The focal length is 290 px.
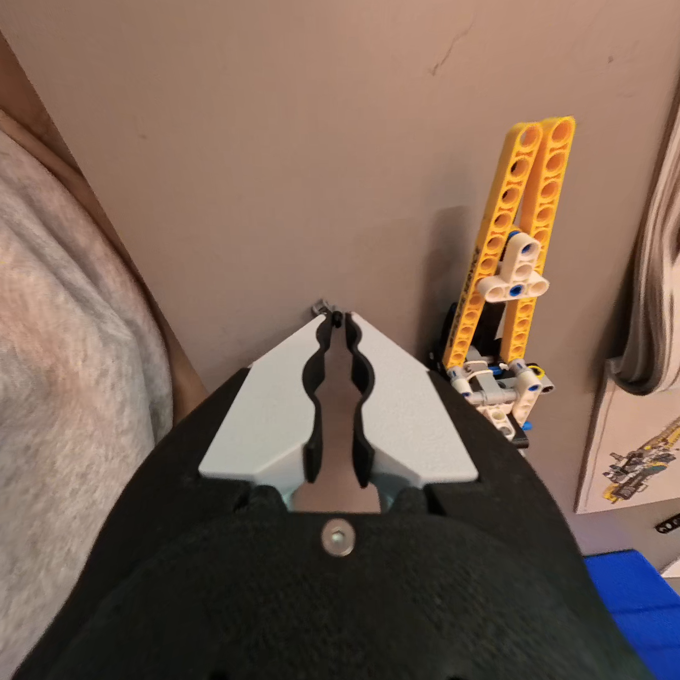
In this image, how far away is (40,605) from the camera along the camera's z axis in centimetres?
13.6

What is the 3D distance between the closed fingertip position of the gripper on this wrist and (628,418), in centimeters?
23.0

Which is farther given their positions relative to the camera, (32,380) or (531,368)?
(531,368)

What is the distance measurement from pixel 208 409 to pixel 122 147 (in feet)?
0.395

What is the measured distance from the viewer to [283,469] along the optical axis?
67 mm

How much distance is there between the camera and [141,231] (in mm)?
137

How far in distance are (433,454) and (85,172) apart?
175 millimetres

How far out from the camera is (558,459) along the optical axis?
9.37 inches

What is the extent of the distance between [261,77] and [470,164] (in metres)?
0.092

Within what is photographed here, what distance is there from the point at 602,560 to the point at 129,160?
1.801 feet

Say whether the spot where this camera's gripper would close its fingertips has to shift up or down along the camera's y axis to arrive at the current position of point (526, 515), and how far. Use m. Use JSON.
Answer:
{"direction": "down", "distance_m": 0.049}

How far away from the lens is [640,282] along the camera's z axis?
0.148 meters

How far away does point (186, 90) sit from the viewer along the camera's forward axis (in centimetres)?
11.0

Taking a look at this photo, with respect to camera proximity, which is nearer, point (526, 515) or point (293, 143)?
point (526, 515)

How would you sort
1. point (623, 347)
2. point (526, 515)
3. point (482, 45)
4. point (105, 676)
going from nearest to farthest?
point (105, 676), point (526, 515), point (482, 45), point (623, 347)

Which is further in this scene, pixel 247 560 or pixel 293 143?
pixel 293 143

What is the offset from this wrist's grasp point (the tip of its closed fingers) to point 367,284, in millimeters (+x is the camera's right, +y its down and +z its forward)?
(15, -15, 1)

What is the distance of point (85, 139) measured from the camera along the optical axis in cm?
11.7

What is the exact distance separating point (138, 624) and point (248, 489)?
0.024 metres

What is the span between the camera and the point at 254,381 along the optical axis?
3.53 inches

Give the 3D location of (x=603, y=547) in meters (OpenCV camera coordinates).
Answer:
(0.298, 0.234, 0.323)

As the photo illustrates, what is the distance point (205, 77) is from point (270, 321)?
105 millimetres

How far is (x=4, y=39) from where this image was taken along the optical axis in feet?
0.348

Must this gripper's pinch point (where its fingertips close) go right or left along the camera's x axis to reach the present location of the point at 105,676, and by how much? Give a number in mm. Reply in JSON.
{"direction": "left", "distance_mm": 30}

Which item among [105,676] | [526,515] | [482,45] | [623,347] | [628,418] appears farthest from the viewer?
[628,418]

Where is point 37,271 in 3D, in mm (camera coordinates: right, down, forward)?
(-136, -31, 128)

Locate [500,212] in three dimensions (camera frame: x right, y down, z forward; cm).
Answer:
(5.6, -4.4, 9.9)
